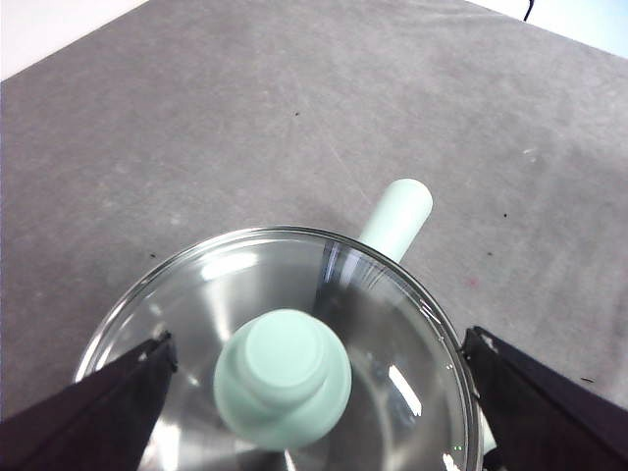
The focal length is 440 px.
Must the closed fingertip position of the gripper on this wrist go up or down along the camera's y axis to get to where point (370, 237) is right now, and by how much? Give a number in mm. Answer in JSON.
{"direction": "up", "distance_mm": 28}

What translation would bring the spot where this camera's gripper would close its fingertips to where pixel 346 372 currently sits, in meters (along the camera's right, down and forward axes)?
(0.008, 0.021, 0.042)

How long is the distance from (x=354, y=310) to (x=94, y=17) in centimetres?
55.1

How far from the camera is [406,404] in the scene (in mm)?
183

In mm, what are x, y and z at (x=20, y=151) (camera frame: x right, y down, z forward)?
(-291, -82, 432)

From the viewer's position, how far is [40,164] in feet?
1.39

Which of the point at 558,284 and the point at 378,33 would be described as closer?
the point at 558,284

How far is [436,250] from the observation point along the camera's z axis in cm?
40.3

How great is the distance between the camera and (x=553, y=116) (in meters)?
0.53

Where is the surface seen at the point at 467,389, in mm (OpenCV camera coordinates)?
(61, 64, 186)

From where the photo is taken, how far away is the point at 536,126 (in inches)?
20.26

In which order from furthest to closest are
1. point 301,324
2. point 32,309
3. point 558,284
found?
point 558,284, point 32,309, point 301,324

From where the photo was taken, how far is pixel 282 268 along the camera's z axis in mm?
215

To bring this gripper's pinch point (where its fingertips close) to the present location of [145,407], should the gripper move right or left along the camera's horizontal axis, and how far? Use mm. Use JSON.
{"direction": "left", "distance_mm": 42}

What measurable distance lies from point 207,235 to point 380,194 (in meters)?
0.17

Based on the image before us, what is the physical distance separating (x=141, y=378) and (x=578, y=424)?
0.291ft

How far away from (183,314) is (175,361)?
2.66 inches

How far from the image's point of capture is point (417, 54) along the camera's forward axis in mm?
583

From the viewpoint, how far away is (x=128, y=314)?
0.18 meters

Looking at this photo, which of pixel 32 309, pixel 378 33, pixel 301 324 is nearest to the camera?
pixel 301 324

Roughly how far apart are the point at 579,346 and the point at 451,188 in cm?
18.0

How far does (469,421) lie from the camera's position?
0.18m

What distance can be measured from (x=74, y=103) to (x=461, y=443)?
49.2 cm

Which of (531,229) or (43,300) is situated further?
(531,229)

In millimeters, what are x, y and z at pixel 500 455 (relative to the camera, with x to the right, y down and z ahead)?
(42, 51, 104)

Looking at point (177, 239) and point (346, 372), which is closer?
point (346, 372)

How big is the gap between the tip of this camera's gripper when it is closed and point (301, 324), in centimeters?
2.7
